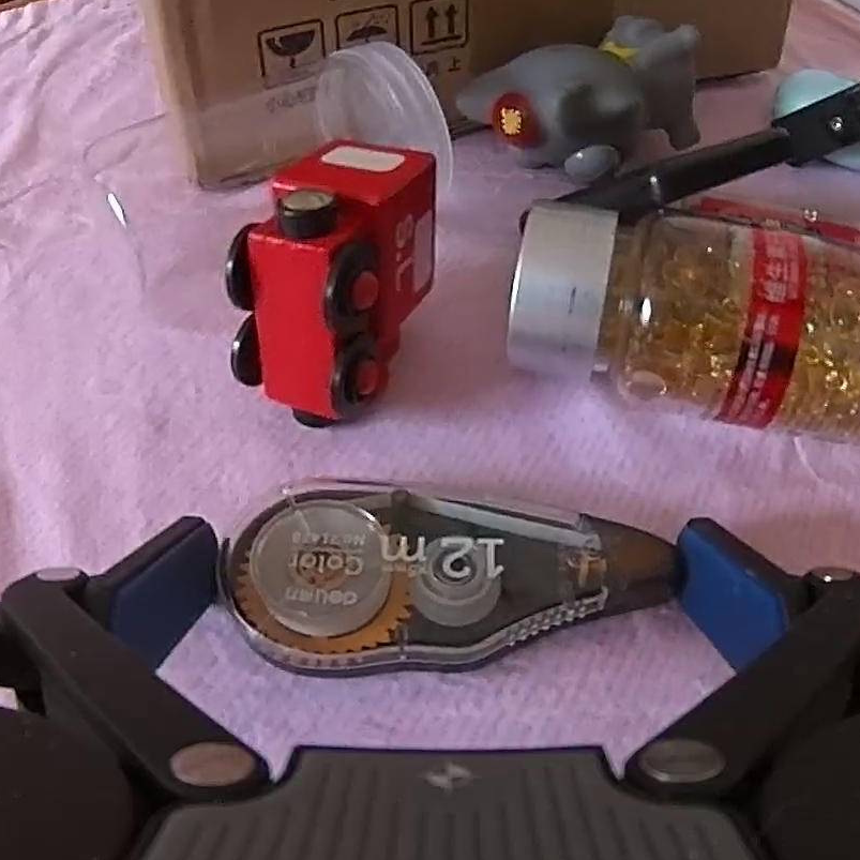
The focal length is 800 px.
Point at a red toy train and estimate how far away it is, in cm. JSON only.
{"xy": [328, 281], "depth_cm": 14.9}
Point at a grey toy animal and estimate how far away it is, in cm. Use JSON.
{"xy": [572, 106], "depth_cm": 21.3}
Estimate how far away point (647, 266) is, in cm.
16.3
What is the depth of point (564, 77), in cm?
22.1
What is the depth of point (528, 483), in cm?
16.9
